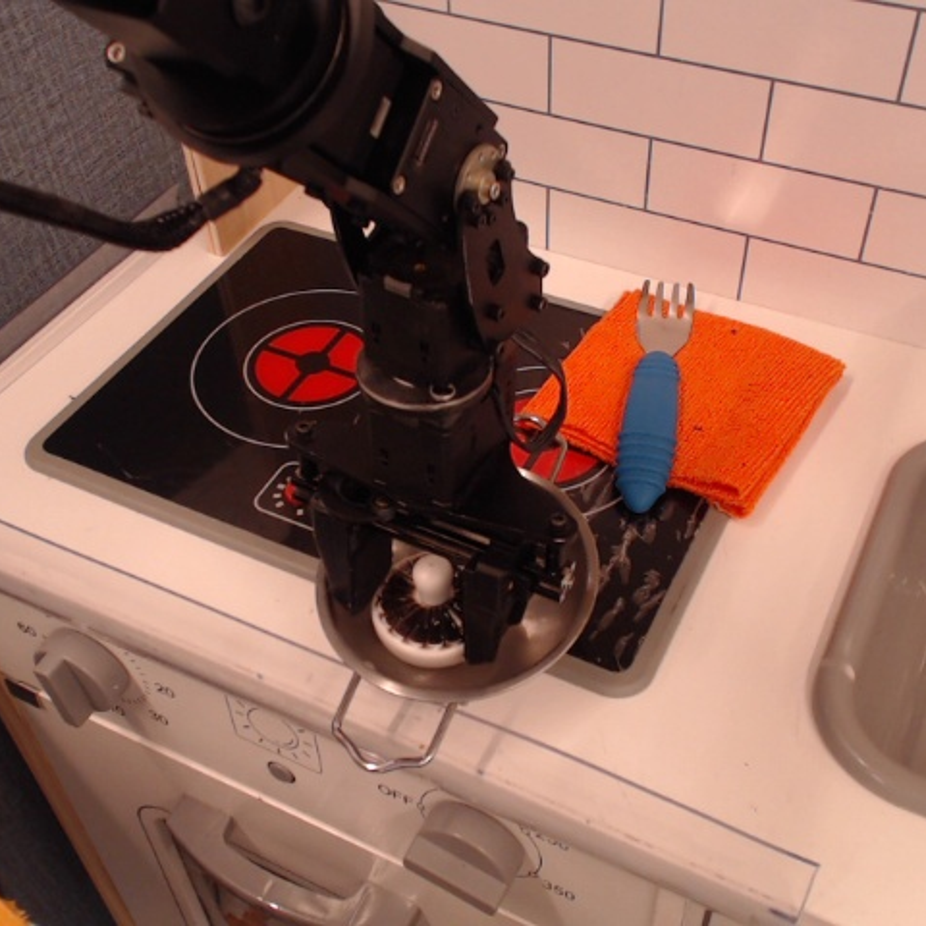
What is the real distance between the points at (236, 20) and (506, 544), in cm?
20.3
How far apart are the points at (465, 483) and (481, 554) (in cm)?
2.4
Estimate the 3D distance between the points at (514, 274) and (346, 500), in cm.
10.7
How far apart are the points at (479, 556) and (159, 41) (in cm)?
20.8
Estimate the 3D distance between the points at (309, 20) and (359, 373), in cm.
13.7
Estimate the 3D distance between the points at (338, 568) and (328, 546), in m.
0.010
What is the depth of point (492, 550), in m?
0.367
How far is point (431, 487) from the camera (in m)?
0.355
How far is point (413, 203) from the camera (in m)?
0.264
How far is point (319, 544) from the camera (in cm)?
39.3
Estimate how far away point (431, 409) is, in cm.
32.7
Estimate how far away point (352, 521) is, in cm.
38.5
